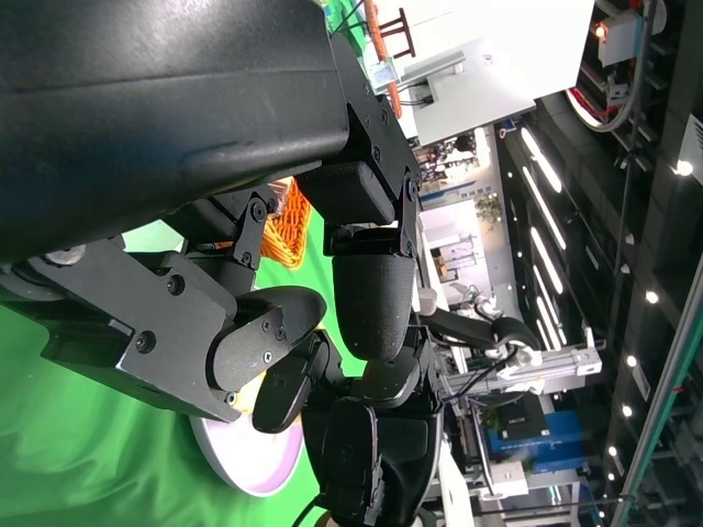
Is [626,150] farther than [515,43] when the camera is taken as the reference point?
Yes

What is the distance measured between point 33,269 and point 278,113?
0.154ft

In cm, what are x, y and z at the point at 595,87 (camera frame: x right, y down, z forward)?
(270.6, -202.8, 484.6)

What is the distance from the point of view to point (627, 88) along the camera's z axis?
4355mm

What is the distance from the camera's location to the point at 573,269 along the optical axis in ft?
19.425

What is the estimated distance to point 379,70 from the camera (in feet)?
3.200

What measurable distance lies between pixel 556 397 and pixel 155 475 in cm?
690.1

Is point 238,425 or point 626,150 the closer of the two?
point 238,425

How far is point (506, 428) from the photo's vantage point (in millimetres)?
3317

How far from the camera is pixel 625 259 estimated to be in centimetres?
507.4

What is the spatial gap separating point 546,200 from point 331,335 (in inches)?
222.67

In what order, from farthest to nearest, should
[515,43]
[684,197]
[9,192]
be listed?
[684,197] > [515,43] > [9,192]

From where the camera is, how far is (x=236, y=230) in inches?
5.77

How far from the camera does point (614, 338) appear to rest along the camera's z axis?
19.278 ft

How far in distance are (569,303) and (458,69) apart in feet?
18.035

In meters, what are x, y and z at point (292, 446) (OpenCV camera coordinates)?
(-0.071, 0.193, 0.454)

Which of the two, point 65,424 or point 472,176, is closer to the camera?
point 65,424

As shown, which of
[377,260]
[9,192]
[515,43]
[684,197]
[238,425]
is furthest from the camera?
[684,197]

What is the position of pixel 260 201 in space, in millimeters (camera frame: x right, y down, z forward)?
(-35, -23, 154)

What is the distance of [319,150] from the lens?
9.1 cm

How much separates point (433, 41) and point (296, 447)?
6.205 ft

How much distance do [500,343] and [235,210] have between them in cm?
209.0

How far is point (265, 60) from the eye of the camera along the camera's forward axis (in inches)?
3.00
